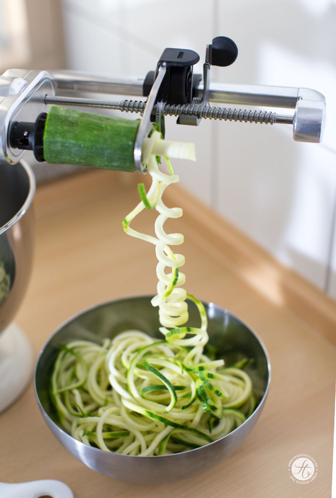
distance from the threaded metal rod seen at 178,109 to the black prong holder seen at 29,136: 0.123 m
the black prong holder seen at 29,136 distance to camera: 0.580 m
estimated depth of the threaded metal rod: 0.613 m
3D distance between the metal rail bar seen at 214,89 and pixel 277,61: 0.213 m
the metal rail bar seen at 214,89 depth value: 0.656 m
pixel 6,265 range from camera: 0.742 m
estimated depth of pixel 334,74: 0.763 m
